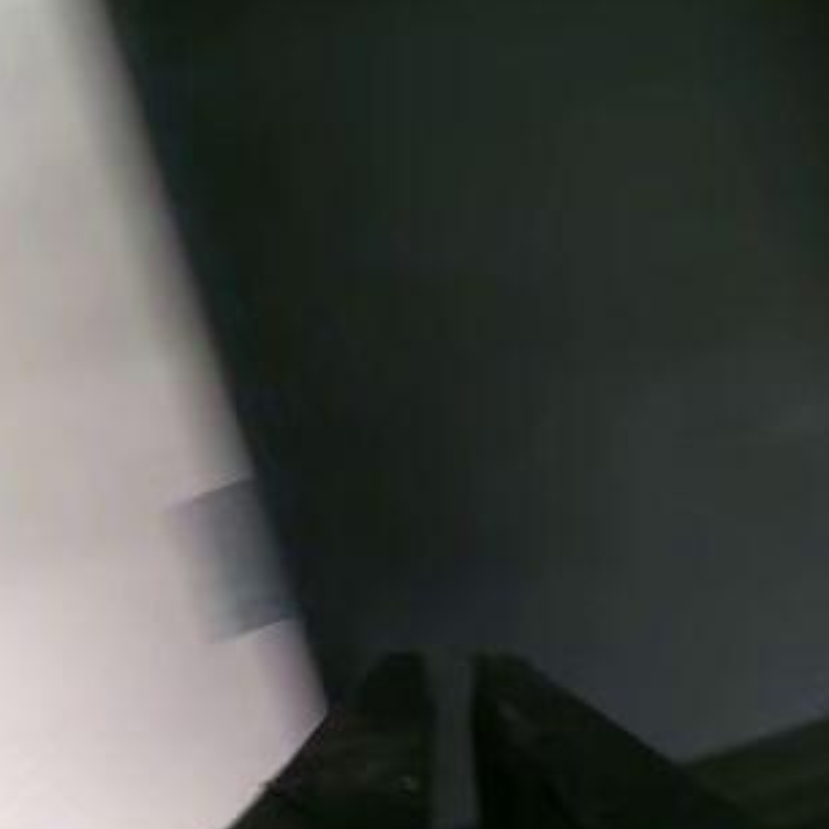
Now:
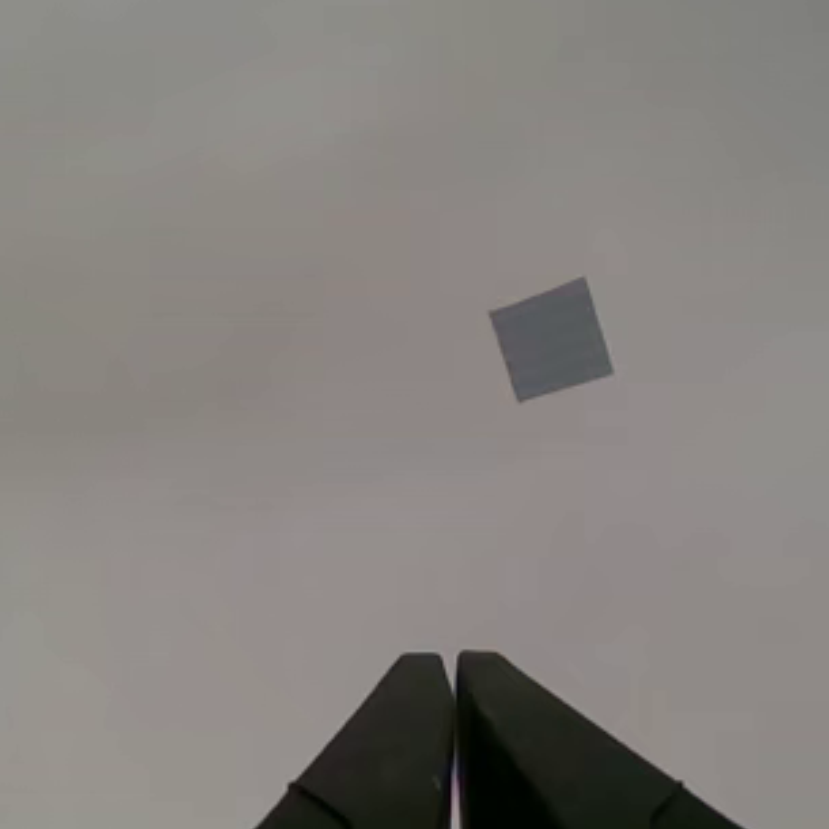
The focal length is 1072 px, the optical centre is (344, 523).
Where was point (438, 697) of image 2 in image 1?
on the gripper
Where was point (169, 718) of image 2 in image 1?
out of view
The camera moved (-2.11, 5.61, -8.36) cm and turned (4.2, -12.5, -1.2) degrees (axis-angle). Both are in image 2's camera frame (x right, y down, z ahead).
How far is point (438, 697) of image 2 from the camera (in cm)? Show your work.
In image 1: it moves with the camera, so can't triangulate
Estimated depth ≈ 9.2 cm
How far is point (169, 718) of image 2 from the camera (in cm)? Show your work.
In image 1: out of view, so can't triangulate
Estimated depth ≈ 27.0 cm
